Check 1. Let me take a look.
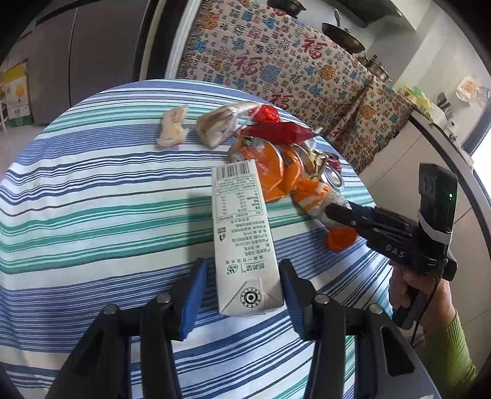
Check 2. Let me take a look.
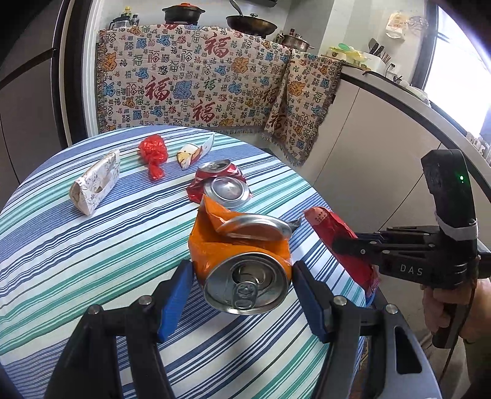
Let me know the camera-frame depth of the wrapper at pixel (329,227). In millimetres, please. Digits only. 187
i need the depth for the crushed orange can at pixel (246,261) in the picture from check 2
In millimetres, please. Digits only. 104
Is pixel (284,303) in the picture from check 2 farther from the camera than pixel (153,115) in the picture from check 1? no
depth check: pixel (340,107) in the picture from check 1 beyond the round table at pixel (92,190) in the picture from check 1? yes
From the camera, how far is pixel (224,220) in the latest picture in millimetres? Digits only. 123
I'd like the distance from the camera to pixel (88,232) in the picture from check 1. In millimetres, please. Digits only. 113
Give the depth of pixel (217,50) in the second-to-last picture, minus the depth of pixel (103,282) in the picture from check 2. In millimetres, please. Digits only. 428
